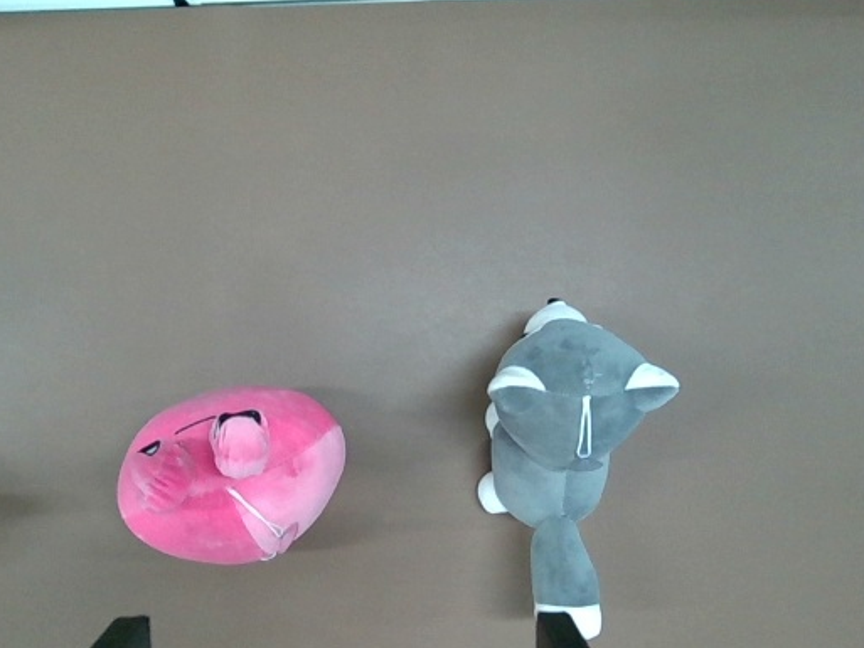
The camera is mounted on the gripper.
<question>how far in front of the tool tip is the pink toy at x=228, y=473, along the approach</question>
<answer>Around 28.5 centimeters to go.</answer>
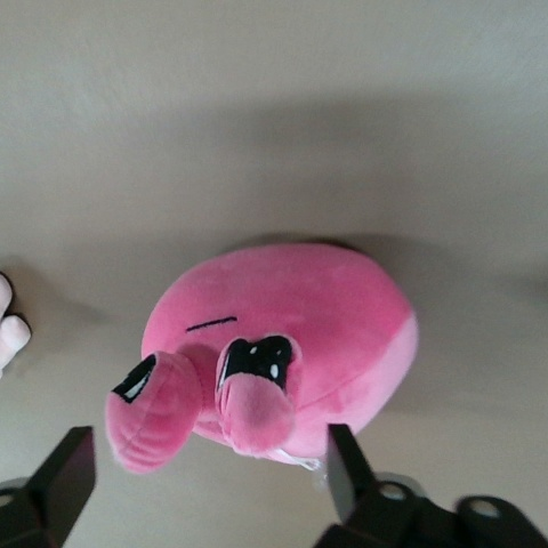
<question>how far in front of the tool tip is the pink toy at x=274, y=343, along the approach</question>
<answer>Around 5.3 centimeters to go.</answer>
